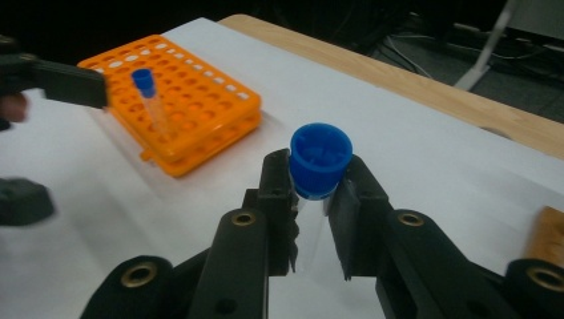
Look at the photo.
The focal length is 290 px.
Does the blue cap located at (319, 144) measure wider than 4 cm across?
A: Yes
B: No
B
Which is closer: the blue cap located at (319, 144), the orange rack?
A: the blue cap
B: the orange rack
A
